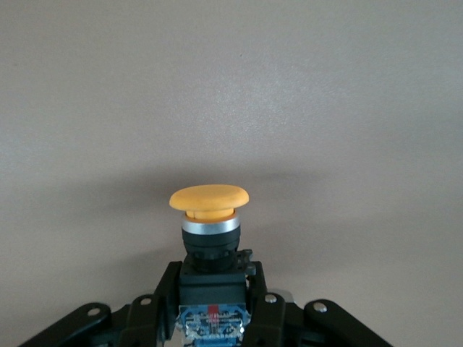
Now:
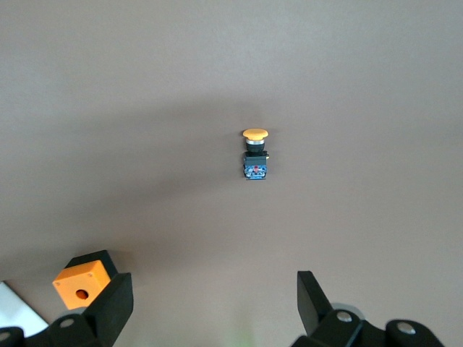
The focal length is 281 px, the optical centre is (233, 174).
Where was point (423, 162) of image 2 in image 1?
out of view
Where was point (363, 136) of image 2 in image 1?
[452, 176]
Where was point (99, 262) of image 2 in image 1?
out of view
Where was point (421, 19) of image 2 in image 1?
out of view
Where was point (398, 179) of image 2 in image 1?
out of view
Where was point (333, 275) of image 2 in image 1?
out of view
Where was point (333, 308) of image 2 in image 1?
on the gripper
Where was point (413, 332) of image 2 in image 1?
on the gripper
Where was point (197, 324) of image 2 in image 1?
out of view
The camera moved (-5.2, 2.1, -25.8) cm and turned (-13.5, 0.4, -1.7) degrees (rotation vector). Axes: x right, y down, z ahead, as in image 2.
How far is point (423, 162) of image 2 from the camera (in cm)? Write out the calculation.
In image 1: out of view, so can't triangulate
Depth ≈ 48.3 cm
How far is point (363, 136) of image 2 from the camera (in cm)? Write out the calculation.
In image 1: (452, 176)
Lens distortion: small
Corrected for the turn = (452, 176) rotated by (13.5, -0.4, 1.7) degrees = (455, 116)
Disparity in x = 455 - 363 = 92 px
Pixels from centre = 455 - 233 = 222 px
Depth = (focal length · move right - pixels from centre · move ahead) / disparity = (281 · (-5.2) - 222 · (-25.8)) / 92 = (-1461.2 - (-5727.6)) / 92 = 4266.4 / 92 = 46.4 cm
